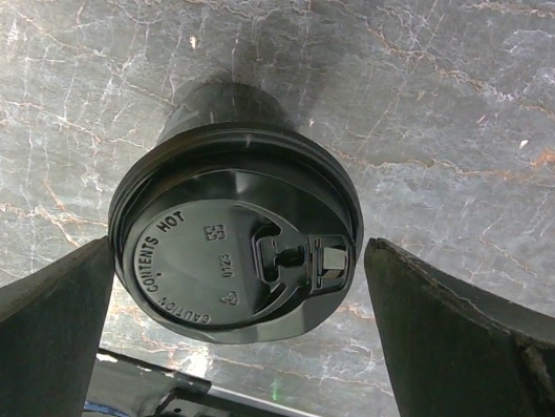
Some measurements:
nearer to lens (pixel (234,79) / the lid at pixel (236,248)) ... The lid at pixel (236,248)
pixel (540,49) camera range ... 23 cm
pixel (11,342) ↔ the lid at pixel (236,248) distance ... 7 cm
camera depth of pixel (474,130) ... 26 cm
distance from camera to pixel (11,342) ... 8 cm
depth of pixel (550,401) ... 6 cm
pixel (507,161) vs pixel (201,195) farther ... Pixel (507,161)
